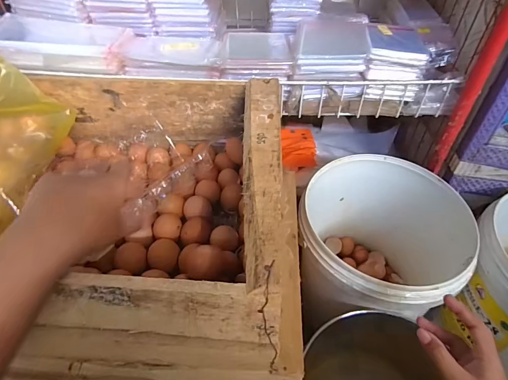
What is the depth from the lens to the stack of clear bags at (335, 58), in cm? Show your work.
Opposite edges: (340, 17), (340, 99)
Real size parallel to the image plane ≈ 16.1 cm
Size in the image = 99 - 17 = 82 px
Focal length ≈ 320 px
Distance from the camera = focal length * real size / size in the image = 320 * 16.1 / 82 = 62.8 cm
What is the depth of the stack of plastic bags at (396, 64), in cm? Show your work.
Opposite edges: (396, 25), (396, 101)
Real size parallel to the image plane ≈ 14.5 cm
Size in the image = 101 - 25 = 76 px
Distance from the camera = focal length * real size / size in the image = 320 * 14.5 / 76 = 61.1 cm
